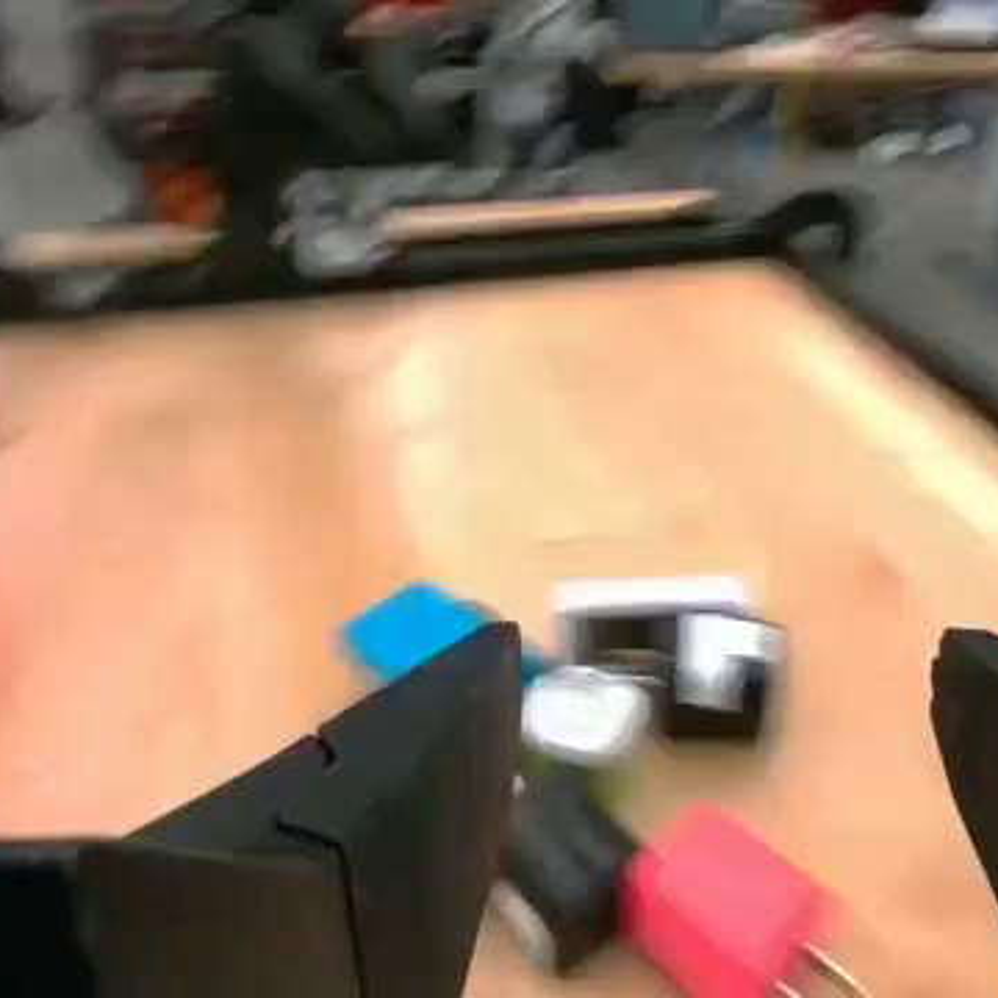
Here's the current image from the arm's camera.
Operator: A person faces the camera. To push the red plug adapter toward the blue block located at (x=419, y=622), which way should they slide it, their right or left?
Robot: Right.
Operator: Listing them left to right as the camera sees them, which should I name first, the red plug adapter or the blue block located at (x=419, y=622)?
Robot: The blue block.
